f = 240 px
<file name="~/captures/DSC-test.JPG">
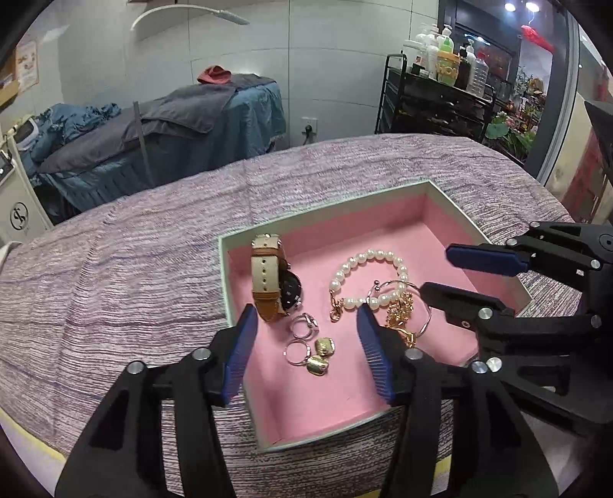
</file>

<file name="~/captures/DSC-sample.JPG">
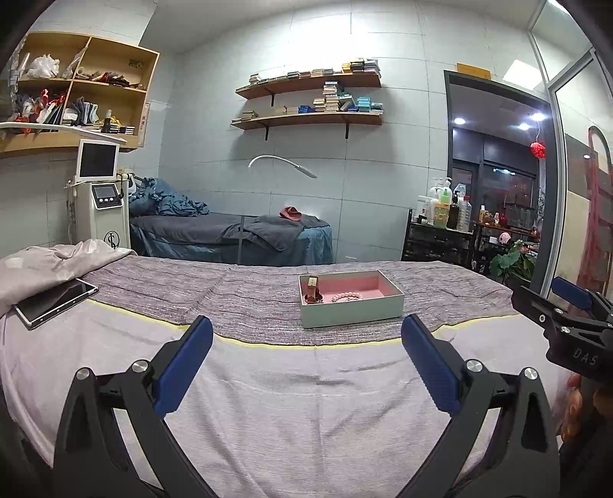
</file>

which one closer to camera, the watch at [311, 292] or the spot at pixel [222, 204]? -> watch at [311, 292]
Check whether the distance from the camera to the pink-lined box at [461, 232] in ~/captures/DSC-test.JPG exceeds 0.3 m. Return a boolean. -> False
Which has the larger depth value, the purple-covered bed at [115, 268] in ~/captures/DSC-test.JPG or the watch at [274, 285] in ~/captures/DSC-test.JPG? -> purple-covered bed
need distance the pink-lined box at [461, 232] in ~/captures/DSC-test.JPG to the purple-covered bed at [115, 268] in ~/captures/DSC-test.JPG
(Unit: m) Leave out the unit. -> 0.358
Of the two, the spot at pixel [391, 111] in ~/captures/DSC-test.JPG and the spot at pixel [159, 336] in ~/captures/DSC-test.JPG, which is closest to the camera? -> spot at pixel [159, 336] in ~/captures/DSC-test.JPG
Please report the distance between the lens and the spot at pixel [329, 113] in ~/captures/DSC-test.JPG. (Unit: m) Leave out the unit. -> 1.122
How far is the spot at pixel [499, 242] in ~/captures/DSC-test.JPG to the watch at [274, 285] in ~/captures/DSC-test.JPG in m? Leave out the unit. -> 0.246
